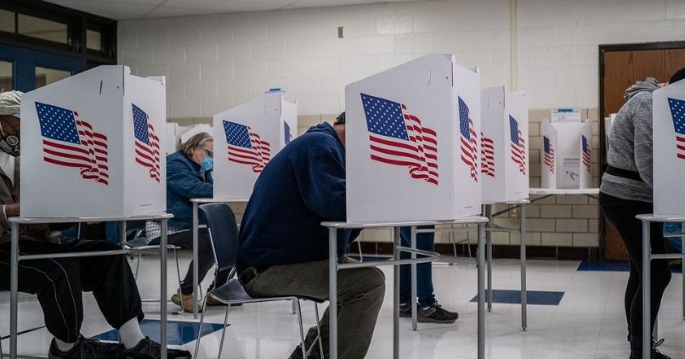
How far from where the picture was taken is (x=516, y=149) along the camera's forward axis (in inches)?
172

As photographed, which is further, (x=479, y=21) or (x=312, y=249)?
(x=479, y=21)

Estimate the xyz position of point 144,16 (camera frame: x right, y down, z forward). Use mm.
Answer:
(-1983, -1630, 8097)

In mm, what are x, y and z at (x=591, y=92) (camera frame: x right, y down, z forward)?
(2153, -755, 7138)

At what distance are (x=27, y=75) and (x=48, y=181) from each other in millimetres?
4679

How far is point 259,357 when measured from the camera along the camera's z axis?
3.48 m

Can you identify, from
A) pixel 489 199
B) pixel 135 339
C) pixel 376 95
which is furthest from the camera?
pixel 489 199

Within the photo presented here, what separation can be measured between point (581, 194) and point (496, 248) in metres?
0.92

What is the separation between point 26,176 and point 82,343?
0.79m

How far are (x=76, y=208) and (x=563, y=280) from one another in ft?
13.1

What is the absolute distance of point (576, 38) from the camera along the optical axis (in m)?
7.16

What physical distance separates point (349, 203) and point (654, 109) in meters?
1.15

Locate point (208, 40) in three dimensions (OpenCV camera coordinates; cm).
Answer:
(-134, -139, 813)

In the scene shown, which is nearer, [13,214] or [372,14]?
[13,214]

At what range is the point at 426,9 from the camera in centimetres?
751

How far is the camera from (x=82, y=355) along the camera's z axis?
323cm

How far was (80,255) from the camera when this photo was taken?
288cm

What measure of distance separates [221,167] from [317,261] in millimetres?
2232

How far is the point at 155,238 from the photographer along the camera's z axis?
178 inches

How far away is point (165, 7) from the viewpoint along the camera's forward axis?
25.2 feet

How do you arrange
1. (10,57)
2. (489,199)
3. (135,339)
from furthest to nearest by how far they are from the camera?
(10,57), (489,199), (135,339)

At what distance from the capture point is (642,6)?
23.0 feet

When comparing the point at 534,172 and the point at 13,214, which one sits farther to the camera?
the point at 534,172
